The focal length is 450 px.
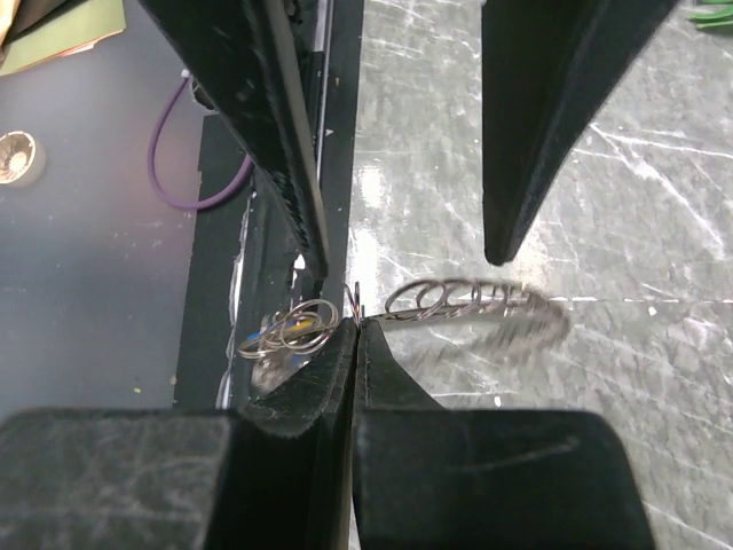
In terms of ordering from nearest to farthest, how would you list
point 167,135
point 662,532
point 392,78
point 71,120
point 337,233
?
point 662,532, point 337,233, point 392,78, point 167,135, point 71,120

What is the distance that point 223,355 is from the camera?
41.0cm

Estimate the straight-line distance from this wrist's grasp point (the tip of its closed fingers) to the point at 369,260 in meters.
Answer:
0.26

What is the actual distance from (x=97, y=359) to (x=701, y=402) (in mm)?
525

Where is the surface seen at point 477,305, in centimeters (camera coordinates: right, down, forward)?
(8.7, 2.8, 38.2)

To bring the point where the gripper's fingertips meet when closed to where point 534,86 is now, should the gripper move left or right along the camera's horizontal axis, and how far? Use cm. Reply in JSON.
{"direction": "right", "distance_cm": 3.9}

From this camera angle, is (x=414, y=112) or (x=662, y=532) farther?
(x=414, y=112)

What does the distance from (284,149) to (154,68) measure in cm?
52.5

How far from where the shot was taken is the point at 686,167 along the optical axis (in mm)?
379

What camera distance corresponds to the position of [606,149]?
0.40 metres

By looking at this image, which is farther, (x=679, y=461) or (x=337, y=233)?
(x=337, y=233)

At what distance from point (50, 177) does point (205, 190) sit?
0.20m

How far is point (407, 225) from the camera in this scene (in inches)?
16.25

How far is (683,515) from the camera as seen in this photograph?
1.050 ft

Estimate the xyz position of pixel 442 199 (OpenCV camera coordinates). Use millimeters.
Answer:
(62, -66, 412)

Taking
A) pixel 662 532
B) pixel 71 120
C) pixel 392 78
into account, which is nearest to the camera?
pixel 662 532

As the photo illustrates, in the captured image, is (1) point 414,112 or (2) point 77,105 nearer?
(1) point 414,112

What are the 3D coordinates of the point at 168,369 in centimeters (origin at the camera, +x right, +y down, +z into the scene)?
(-19.2, 9.0, 41.7)

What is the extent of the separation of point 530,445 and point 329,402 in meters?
0.05

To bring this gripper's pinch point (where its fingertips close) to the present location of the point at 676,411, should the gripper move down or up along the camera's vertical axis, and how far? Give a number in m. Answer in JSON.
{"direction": "down", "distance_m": 0.087}

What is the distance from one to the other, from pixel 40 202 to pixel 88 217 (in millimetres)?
71

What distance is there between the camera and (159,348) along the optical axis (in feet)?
1.39

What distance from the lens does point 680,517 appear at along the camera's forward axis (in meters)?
0.32

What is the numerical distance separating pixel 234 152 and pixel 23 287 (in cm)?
26.8

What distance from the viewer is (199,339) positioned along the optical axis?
0.42 meters

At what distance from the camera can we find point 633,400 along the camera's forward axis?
1.126 ft

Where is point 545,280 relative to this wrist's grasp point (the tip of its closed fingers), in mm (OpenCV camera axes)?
(149, -12, 228)
